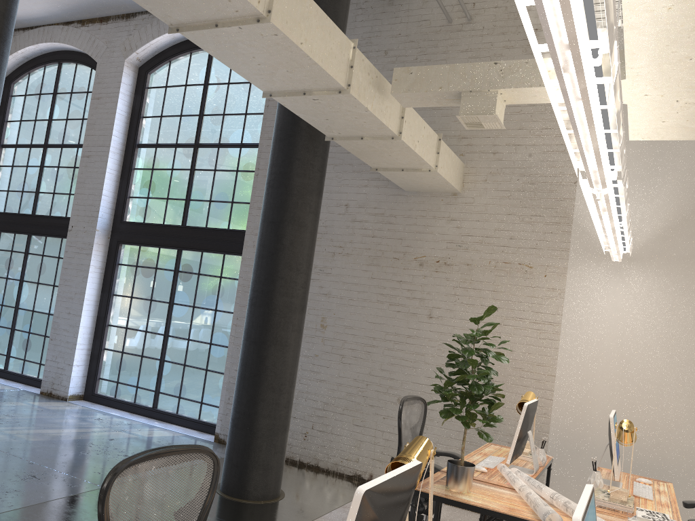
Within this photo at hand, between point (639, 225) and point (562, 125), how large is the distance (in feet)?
11.2

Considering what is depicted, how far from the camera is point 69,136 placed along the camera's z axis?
30.0ft

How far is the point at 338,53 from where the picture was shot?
11.6ft

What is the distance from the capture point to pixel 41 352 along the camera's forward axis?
881cm

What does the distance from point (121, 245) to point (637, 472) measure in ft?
22.3

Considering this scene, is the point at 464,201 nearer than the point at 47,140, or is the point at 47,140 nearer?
the point at 464,201

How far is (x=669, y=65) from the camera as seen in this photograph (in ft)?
9.83

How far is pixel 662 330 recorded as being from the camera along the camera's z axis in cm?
509

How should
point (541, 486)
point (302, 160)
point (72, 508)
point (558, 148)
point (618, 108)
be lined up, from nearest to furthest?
point (618, 108) → point (541, 486) → point (72, 508) → point (302, 160) → point (558, 148)

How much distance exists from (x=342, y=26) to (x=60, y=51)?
6.04m

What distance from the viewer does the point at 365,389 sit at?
6193mm

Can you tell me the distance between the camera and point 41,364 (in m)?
8.77

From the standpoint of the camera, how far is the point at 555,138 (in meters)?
5.68

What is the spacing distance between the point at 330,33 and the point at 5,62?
167 centimetres

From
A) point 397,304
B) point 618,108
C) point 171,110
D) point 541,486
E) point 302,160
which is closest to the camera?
point 618,108

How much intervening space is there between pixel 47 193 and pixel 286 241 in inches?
227

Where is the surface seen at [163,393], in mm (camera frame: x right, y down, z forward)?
(-2365, 1592, 7725)

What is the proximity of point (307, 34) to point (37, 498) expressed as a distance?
381cm

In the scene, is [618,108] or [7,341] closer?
[618,108]

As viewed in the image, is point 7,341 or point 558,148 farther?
point 7,341

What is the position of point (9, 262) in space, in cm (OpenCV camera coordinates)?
(-526, -11, 938)

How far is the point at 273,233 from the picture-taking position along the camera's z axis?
5.22m

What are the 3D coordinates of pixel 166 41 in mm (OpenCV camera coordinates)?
(-2478, -3136, 8246)
